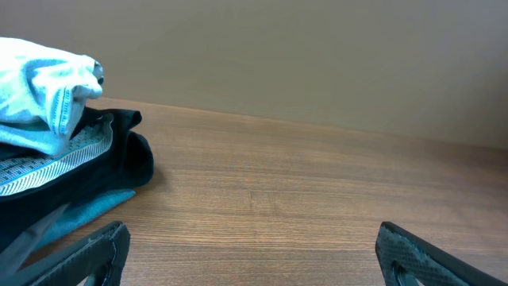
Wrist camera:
Prompt: How far forward, along the gripper's axis, is the light blue garment seen at 50,76 from the tips of the jaws (centimeters)? A rough figure will do.
Response: 16 centimeters

Prompt: Do we move right or left to line up with the light blue garment seen at 50,76?
Response: left

Prompt: What lateral offset separates the black garment seen at 121,170 from the gripper's fingertips (centimeters)? A rough figure will do.
Response: 16 centimeters to the left

Prompt: With 10 centimeters more along my pointing direction, would I still be short of the black garment seen at 121,170?
Response: yep

Prompt: Going by the picture from the wrist, should the gripper shift up or shift down to point at the light blue garment seen at 50,76?
Response: up

